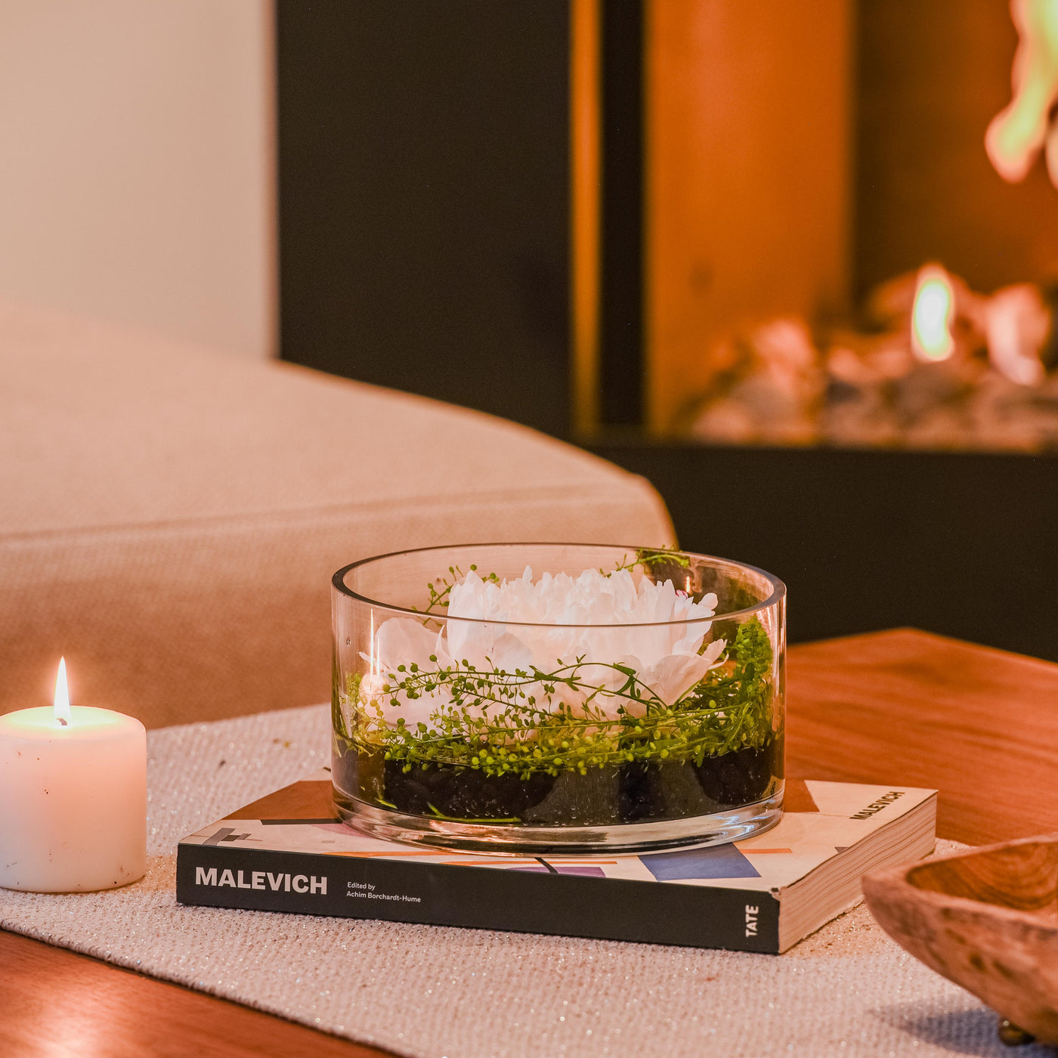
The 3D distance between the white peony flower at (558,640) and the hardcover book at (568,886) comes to 10 cm.
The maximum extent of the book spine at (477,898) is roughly 26 cm.
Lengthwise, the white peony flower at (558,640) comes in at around 15 cm.
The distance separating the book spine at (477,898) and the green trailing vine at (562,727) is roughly 8 cm.
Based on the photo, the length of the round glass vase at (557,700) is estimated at 19 cm.
